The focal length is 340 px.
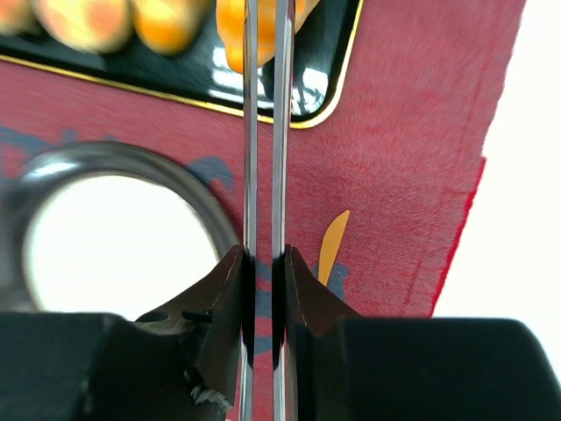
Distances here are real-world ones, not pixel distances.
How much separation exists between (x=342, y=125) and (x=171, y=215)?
0.155 meters

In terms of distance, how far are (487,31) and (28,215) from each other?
38.9 cm

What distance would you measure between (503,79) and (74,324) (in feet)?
1.025

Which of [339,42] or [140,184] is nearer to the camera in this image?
[339,42]

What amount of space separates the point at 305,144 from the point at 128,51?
0.155 meters

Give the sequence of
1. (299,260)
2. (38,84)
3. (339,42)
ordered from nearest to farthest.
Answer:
(299,260), (339,42), (38,84)

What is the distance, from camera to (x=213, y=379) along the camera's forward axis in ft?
0.218

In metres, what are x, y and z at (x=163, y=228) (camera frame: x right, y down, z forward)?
(-0.098, 0.011, 0.285)

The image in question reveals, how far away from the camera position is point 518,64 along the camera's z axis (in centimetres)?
25.5

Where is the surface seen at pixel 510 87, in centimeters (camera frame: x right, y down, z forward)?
(17.5, -9.8, 25.9)

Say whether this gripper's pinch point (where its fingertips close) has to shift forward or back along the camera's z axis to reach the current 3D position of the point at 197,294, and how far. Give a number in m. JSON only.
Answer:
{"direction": "back", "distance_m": 0.058}

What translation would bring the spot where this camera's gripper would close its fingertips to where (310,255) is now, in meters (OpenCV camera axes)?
(0.032, 0.017, 0.141)

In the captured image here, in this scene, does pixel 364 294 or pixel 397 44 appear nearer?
pixel 397 44

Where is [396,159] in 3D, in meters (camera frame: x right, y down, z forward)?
(0.091, -0.045, 0.270)

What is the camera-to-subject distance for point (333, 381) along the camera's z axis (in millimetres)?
31

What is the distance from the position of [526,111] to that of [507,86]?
0.082ft

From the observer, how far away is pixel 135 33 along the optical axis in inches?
10.25

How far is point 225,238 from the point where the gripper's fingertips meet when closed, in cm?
12.6

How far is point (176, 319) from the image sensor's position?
72 mm

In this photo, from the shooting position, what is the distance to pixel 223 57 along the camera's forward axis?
260mm

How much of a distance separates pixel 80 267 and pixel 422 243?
0.296 m

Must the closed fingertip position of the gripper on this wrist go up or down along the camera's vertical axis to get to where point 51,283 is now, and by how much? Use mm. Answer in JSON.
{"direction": "down", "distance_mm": 45}

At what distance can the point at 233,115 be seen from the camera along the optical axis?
269 millimetres

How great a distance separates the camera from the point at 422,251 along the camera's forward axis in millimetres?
284

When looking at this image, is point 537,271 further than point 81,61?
Yes

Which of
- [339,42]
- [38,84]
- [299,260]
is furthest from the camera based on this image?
[38,84]

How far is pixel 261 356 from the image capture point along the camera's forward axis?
1.041ft
